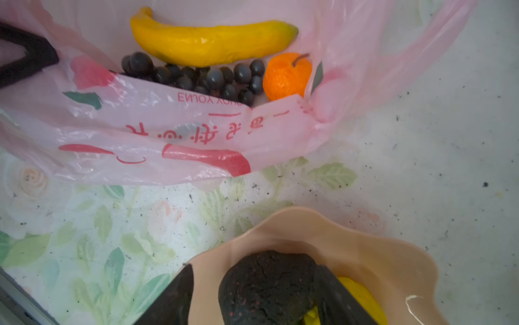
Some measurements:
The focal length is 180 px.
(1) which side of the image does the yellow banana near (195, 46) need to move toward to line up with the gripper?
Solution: right
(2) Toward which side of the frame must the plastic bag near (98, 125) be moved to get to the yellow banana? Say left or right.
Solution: right
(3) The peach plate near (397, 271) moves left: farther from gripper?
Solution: no
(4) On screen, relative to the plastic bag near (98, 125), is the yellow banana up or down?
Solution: up
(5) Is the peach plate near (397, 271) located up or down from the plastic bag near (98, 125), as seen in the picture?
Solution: down
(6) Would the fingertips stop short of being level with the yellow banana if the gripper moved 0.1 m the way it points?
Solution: yes
